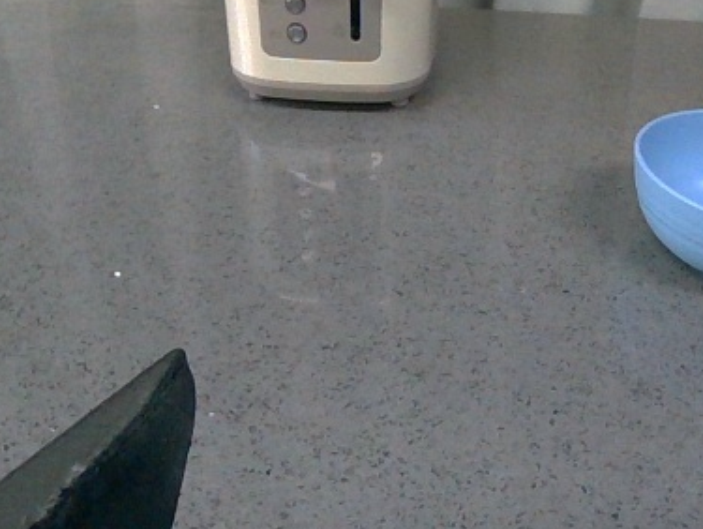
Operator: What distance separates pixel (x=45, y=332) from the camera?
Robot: 36.0 cm
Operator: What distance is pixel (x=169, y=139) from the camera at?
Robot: 52.2 cm
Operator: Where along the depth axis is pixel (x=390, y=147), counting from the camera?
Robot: 50.8 cm
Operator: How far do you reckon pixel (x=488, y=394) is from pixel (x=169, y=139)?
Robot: 30.7 cm
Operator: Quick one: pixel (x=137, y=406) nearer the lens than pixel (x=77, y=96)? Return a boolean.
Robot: True
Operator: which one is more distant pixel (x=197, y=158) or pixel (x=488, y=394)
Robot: Pixel (x=197, y=158)
